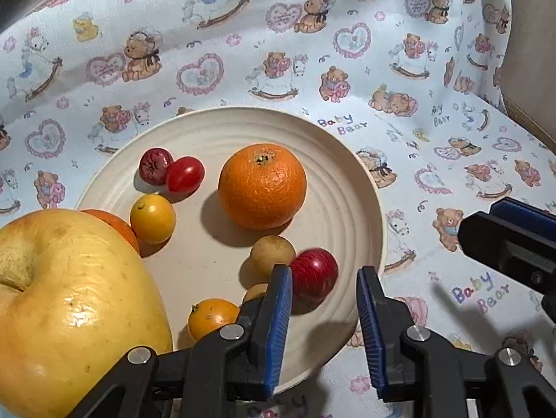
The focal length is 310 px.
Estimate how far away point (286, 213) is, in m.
0.164
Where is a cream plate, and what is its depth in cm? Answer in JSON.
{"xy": [347, 180], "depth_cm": 19.5}
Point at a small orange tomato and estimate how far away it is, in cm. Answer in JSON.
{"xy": [212, 316], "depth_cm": 12.4}
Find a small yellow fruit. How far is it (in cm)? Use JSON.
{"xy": [153, 217], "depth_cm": 15.4}
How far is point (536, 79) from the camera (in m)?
0.270
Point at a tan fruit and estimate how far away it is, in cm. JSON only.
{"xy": [272, 255], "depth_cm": 14.7}
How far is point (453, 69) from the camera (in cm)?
29.2
